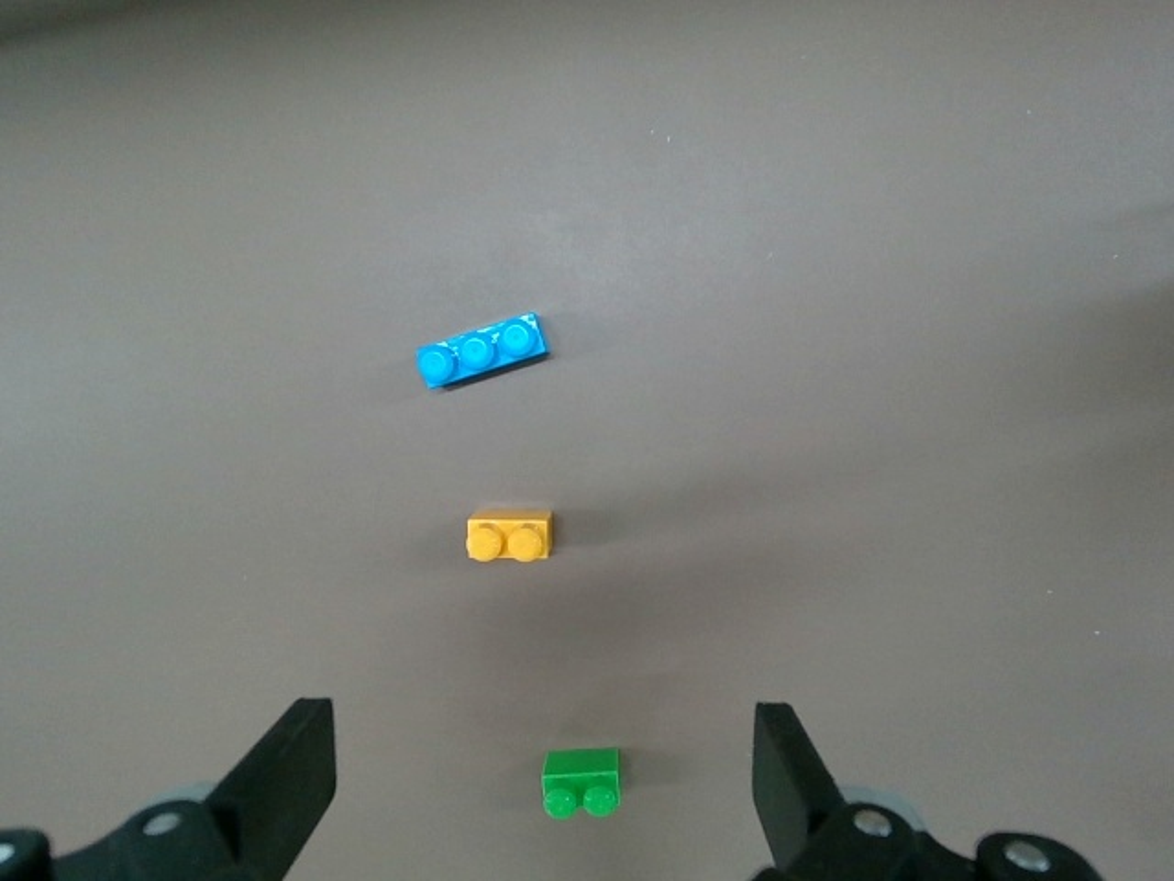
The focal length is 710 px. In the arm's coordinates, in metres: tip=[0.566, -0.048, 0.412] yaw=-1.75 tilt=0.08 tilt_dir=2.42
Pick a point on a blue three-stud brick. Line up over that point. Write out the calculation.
Blue three-stud brick: pixel (481, 351)
Going straight down, the gripper lands at: (601, 444)
Gap right in the picture ≈ -0.087 m
Gap up in the picture ≈ 0.077 m
Picture right, in the arm's axes = (cos(yaw), sin(yaw)) = (cos(-1.75), sin(-1.75)) = (-0.178, -0.984)
Picture up, in the arm's axes = (-sin(yaw), cos(yaw)) = (0.984, -0.178)
Move = gap right * picture right + gap up * picture up = -0.087 * (-0.178, -0.984) + 0.077 * (0.984, -0.178) = (0.091, 0.072) m
New position = tip + move = (0.566, -0.048) + (0.091, 0.072) = (0.657, 0.024) m
Length of the move = sqrt(0.091^2 + 0.072^2) = 0.116 m
Lined up before moving (within 0.02 m)? 0.116 >= 0.02, so no
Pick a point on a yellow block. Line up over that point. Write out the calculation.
Yellow block: pixel (510, 536)
Going straight down, the gripper lands at: (601, 444)
Gap right in the picture ≈ -0.070 m
Gap up in the picture ≈ -0.064 m
Picture right, in the arm's axes = (cos(yaw), sin(yaw)) = (cos(-1.75), sin(-1.75)) = (-0.178, -0.984)
Picture up, in the arm's axes = (-sin(yaw), cos(yaw)) = (0.984, -0.178)
Move = gap right * picture right + gap up * picture up = -0.070 * (-0.178, -0.984) + (-0.064) * (0.984, -0.178) = (-0.051, 0.080) m
New position = tip + move = (0.566, -0.048) + (-0.051, 0.080) = (0.515, 0.032) m
Length of the move = sqrt((-0.051)^2 + 0.080^2) = 0.095 m
Lined up before moving (within 0.02 m)? 0.095 >= 0.02, so no
